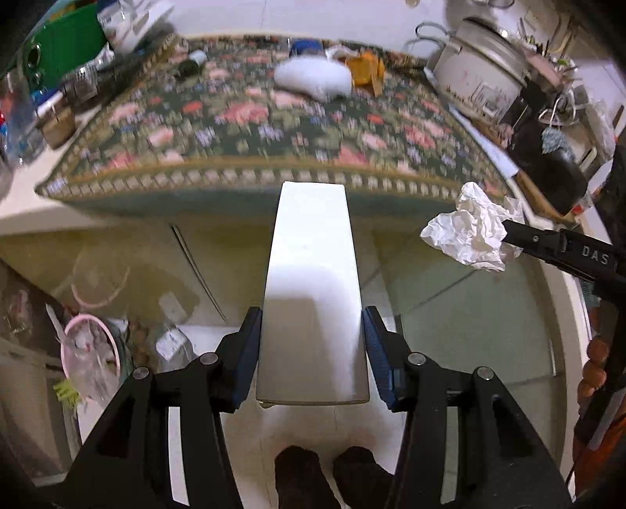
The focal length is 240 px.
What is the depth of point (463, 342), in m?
0.577
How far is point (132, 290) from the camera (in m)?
0.434
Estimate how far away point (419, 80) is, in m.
0.487
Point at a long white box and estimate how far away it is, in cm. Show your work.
Position in the image: (313, 282)
Edges: (264, 294), (360, 292)
Size in the image = √((360 − 264)² + (294 − 292)²) = 96 px
Real size ≈ 5.1 cm
Depth = focal length × real size / size in the image = 240 × 5.1 / 96 = 12.8 cm
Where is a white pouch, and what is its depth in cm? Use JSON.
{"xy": [313, 78], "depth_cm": 27.0}
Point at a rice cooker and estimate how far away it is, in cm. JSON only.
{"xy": [477, 78], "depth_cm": 35.8}
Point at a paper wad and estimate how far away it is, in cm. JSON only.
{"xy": [473, 227], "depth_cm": 14.8}
